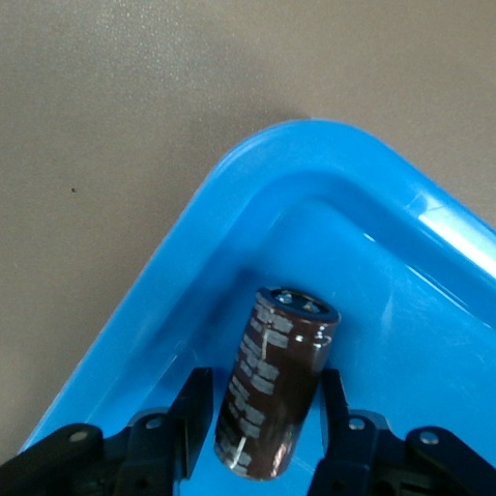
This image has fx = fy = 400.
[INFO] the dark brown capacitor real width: 29 mm.
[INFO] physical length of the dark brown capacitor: 65 mm.
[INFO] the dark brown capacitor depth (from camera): 127 mm.
